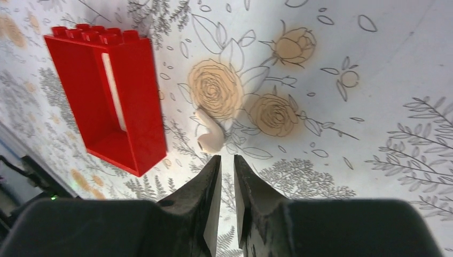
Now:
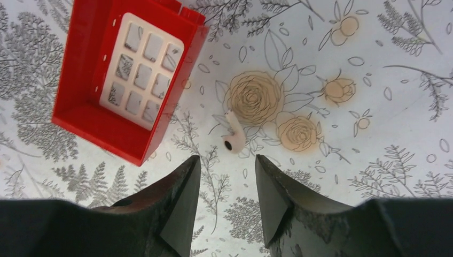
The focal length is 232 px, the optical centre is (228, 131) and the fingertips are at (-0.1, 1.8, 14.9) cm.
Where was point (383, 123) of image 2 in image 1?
[382, 70]
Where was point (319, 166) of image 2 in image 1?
[317, 150]
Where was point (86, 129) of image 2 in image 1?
[106, 154]
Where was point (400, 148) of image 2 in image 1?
[434, 100]
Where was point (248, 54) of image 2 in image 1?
[188, 48]
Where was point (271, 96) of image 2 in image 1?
[227, 81]
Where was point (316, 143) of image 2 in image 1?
[299, 122]
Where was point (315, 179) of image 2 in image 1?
[321, 167]
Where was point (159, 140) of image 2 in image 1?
[164, 150]
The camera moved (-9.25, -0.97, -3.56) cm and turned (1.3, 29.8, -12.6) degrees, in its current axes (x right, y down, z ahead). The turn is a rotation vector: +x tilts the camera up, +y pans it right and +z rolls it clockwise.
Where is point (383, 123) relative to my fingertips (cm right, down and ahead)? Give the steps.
Same point in image 1: (382, 70)
Lens distortion: small
Without the rotation = (382, 70) rotated by (-1.3, -29.8, 12.6) degrees = (251, 103)
Shift in x = 251 - 383 = -132 px
Pixels from centre = 251 - 228 = 23 px
Depth = (focal length × move right - pixels from centre × move ahead) / shift = (232 × (-9.25) - 23 × (-3.56)) / (-132) = (-2146 - (-81.88)) / (-132) = -2064.12 / (-132) = 15.6 cm
Right of the camera = (x - centre x) × depth / focal length = (383 - 228) × 15.6 / 232 = 10.4 cm
Down from the camera = (y - centre y) × depth / focal length = (123 - 131) × 15.6 / 232 = -0.5 cm
From the fingertips = (right, down, depth) - fingertips = (10.4, -0.5, 15.6) - (-0.1, 1.8, 14.9) = (10.5, -2.3, 0.7) cm
If I closed now, would that point be between the fingertips? no
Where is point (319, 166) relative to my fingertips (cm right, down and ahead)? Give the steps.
Same point in image 1: (317, 150)
Lens distortion: small
Without the rotation = (317, 150) rotated by (-1.3, -29.8, 12.6) degrees = (186, 159)
Shift in x = 186 - 319 = -133 px
Pixels from centre = 186 - 228 = -42 px
Depth = (focal length × move right - pixels from centre × move ahead) / shift = (232 × (-9.25) - (-42) × (-3.56)) / (-133) = (-2146 - 149.52) / (-133) = -2295.52 / (-133) = 17.3 cm
Right of the camera = (x - centre x) × depth / focal length = (319 - 228) × 17.3 / 232 = 6.8 cm
Down from the camera = (y - centre y) × depth / focal length = (166 - 131) × 17.3 / 232 = 2.6 cm
From the fingertips = (right, down, depth) - fingertips = (6.8, 2.6, 17.3) - (-0.1, 1.8, 14.9) = (6.9, 0.8, 2.4) cm
If I closed now, would that point be between the fingertips? no
